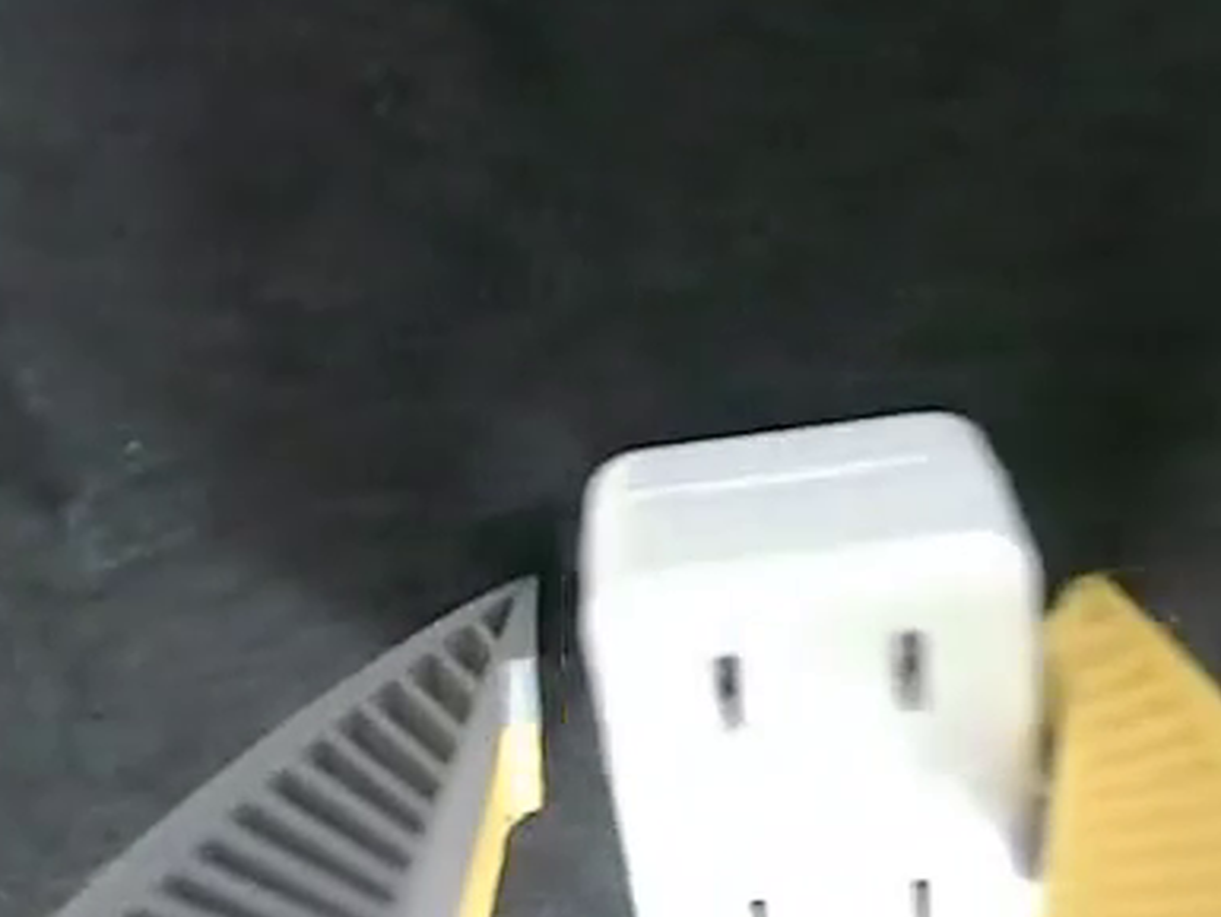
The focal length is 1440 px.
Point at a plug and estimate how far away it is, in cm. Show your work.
Pixel: (813, 601)
Opposite edges: (610, 777), (1041, 719)
Size in pixels = sqrt((1041 - 610)**2 + (777 - 719)**2) = 435 px
Actual size ~ 3.0 cm
Depth = focal length * actual size / size in pixels = 1440 * 3.0 / 435 = 9.9 cm
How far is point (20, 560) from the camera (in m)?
0.119
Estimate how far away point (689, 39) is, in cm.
10.0
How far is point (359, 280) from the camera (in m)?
0.108
